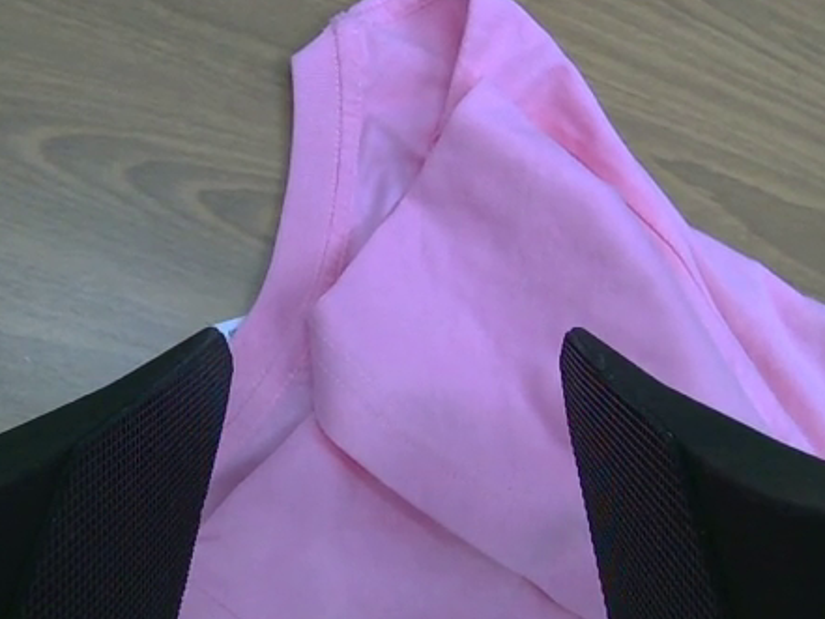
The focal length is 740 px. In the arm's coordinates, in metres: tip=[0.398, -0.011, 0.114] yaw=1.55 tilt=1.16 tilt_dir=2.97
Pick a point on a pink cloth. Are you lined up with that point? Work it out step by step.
Pink cloth: pixel (393, 543)
Where the gripper would land, going straight down: (309, 382)
Offset right in the picture ~ 0.031 m
Offset up in the picture ~ -0.049 m
Picture right, in the arm's axes = (cos(yaw), sin(yaw)) = (cos(1.55), sin(1.55)) = (0.021, 1.000)
Picture up, in the arm's axes = (-sin(yaw), cos(yaw)) = (-1.000, 0.021)
Move = offset right * picture right + offset up * picture up = 0.031 * (0.021, 1.000) + (-0.049) * (-1.000, 0.021) = (0.050, 0.030) m
New position = tip + move = (0.398, -0.011) + (0.050, 0.030) = (0.448, 0.019) m
Distance to move = sqrt(0.050**2 + 0.030**2) = 0.058 m
Lined up (within 0.02 m)? 0.058 >= 0.02, so no
